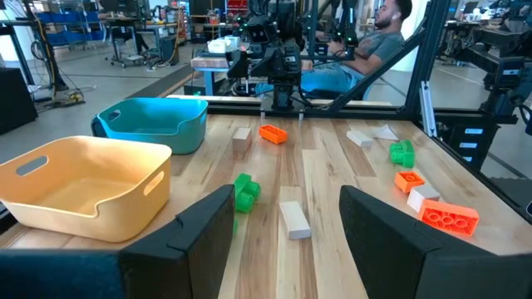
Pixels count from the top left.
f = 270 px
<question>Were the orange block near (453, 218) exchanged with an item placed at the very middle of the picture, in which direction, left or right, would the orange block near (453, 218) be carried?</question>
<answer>left</answer>
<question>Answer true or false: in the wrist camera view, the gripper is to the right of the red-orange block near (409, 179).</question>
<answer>false</answer>
